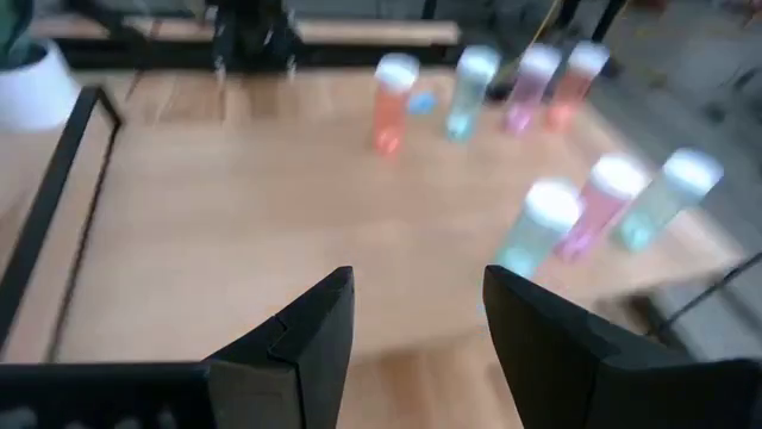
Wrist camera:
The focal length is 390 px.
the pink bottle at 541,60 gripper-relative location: 105mm to the right, 63mm up, 220mm forward
